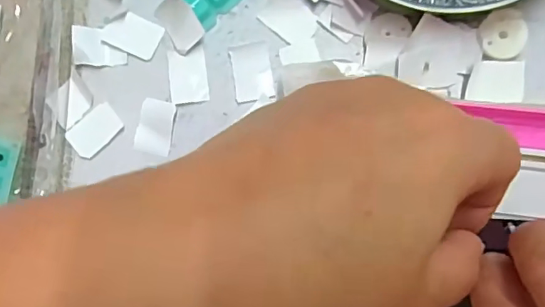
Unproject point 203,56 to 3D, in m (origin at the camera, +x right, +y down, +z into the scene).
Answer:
(-0.038, -0.052, 0.270)

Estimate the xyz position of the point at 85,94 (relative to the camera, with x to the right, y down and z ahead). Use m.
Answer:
(-0.103, -0.032, 0.273)

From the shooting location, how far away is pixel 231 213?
0.373 feet

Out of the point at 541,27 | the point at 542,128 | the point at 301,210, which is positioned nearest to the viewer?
the point at 301,210

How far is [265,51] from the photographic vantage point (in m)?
0.267

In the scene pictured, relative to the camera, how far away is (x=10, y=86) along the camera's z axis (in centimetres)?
26.7

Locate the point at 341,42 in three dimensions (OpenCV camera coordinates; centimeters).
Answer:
(3.5, -5.7, 26.4)

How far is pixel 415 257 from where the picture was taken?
124mm

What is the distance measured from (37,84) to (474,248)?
9.00 inches

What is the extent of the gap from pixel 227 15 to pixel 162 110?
0.061 metres

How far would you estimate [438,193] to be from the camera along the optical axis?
126 mm

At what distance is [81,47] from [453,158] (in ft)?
0.693

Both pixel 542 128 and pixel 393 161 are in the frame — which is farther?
pixel 542 128

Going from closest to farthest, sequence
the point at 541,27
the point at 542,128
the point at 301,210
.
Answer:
the point at 301,210
the point at 542,128
the point at 541,27

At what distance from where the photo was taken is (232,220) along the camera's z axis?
0.113 metres

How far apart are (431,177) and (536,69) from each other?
166 mm

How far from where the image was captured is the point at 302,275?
111mm

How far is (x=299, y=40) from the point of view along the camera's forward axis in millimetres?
266

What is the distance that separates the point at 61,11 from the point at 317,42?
0.141 m

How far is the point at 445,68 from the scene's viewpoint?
0.842ft

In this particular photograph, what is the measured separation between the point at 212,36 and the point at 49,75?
0.300 feet

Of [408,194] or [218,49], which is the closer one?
[408,194]
